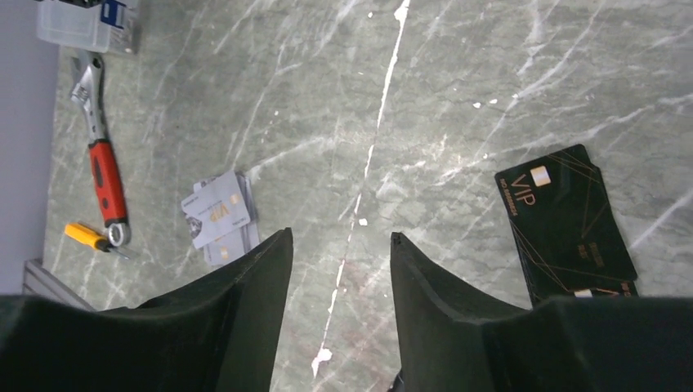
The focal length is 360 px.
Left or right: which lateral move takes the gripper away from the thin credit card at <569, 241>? left
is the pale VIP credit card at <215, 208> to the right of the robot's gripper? No
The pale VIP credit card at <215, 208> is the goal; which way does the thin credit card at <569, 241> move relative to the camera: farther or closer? farther
